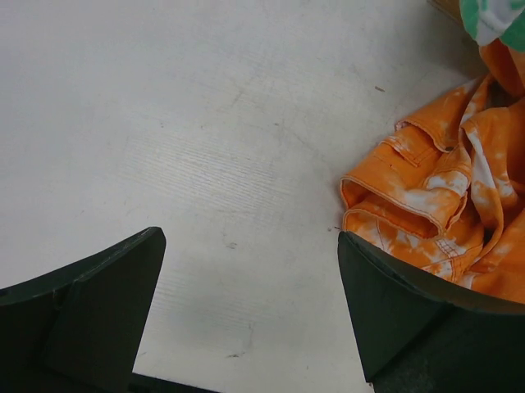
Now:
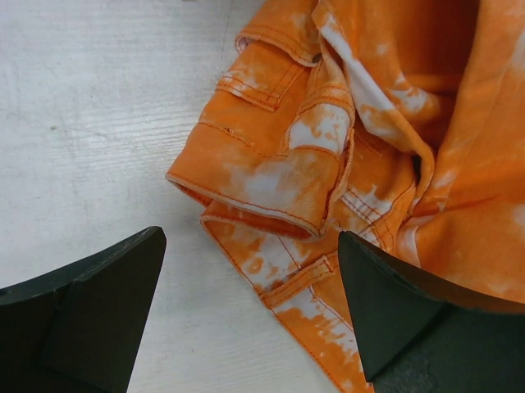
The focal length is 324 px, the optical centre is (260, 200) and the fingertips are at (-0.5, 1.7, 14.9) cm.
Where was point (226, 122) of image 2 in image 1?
[389, 161]
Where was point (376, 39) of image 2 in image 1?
[496, 149]
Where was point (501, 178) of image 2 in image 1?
out of view
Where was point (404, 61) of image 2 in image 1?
[508, 166]
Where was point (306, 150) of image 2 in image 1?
[445, 189]
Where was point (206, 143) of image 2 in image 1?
[377, 167]
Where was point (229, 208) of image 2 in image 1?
[376, 208]
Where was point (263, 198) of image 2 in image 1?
[415, 204]
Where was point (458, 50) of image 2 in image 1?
out of view
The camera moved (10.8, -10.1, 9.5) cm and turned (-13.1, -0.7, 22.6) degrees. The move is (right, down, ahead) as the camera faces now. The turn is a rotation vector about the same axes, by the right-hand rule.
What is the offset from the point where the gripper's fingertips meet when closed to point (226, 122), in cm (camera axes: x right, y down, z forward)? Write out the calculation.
Same point in image 1: (389, 161)
Lens distortion: small
Corrected for the turn = (389, 161) rotated by (13.1, 0.7, -22.6) degrees = (361, 31)
Shift in x = 361 - 226 = 135 px
Pixels from centre = 361 - 260 = 101 px
Depth = (focal length × move right - pixels from centre × move ahead) / shift = (324 × 10.8 - 101 × 9.5) / 135 = (3499.2 - 959.5) / 135 = 2539.7 / 135 = 18.8 cm
Right of the camera = (x - centre x) × depth / focal length = (226 - 260) × 18.8 / 324 = -2.0 cm
Down from the camera = (y - centre y) × depth / focal length = (122 - 200) × 18.8 / 324 = -4.5 cm
Offset = (right, down, depth) - fingertips = (-2.0, -4.5, 18.8) - (-0.5, 1.7, 14.9) = (-1.5, -6.2, 3.9) cm
Between the fingers? no
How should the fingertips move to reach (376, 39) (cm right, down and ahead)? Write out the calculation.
Same point in image 1: (496, 149)
Lens distortion: small
Corrected for the turn = (496, 149) rotated by (13.1, 0.7, -22.6) degrees = (469, -31)
Shift in x = 469 - 376 = 93 px
Pixels from centre = 469 - 260 = 209 px
Depth = (focal length × move right - pixels from centre × move ahead) / shift = (324 × 10.8 - 209 × 9.5) / 93 = (3499.2 - 1985.5) / 93 = 1513.7 / 93 = 16.3 cm
Right of the camera = (x - centre x) × depth / focal length = (376 - 260) × 16.3 / 324 = 5.8 cm
Down from the camera = (y - centre y) × depth / focal length = (39 - 200) × 16.3 / 324 = -8.1 cm
Offset = (right, down, depth) - fingertips = (5.8, -8.1, 16.3) - (-0.5, 1.7, 14.9) = (6.3, -9.8, 1.4) cm
Between the fingers? no
